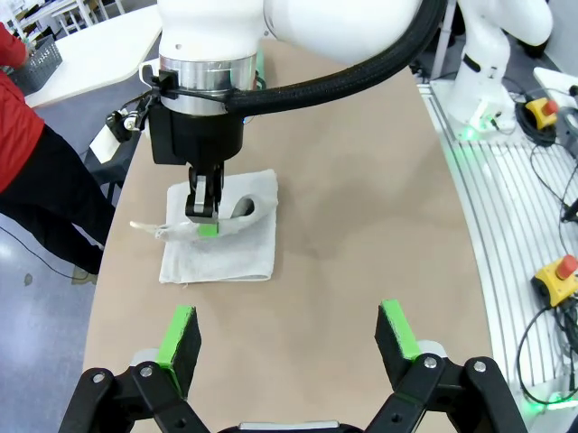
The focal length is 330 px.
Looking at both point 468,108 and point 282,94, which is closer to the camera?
point 282,94

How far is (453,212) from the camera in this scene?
0.480m

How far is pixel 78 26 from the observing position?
258.0 centimetres

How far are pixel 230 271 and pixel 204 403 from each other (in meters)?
0.192

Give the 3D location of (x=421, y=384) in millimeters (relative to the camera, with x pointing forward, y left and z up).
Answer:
(84, -40, -48)

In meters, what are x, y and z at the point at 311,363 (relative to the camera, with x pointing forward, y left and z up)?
(0.391, -0.029, -0.180)

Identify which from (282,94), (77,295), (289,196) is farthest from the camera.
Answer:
(77,295)

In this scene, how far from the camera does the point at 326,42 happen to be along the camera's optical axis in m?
0.212

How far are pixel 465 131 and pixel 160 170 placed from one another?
2.374 ft

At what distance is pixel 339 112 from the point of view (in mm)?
610

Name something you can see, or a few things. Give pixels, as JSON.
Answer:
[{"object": "off-white towel", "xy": [222, 243]}, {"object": "dark mesh basket", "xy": [37, 65]}]

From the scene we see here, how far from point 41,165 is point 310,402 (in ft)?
2.829

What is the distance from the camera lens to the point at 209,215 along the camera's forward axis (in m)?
0.323

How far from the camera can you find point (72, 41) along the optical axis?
106.5 cm

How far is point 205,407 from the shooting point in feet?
1.213

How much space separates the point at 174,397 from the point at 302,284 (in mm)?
371

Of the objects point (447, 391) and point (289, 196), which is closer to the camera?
point (447, 391)

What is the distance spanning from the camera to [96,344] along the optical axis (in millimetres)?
421
